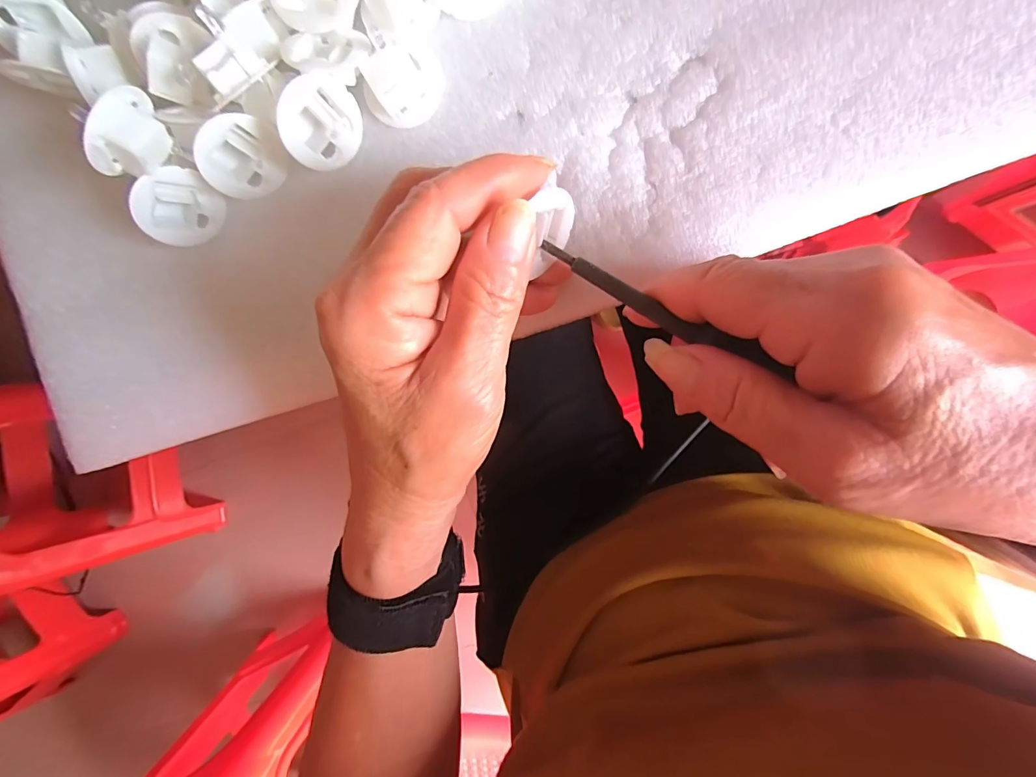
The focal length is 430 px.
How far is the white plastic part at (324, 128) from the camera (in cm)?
17.4
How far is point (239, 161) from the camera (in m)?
0.17
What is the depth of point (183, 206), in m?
0.18
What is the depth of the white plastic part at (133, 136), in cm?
15.7
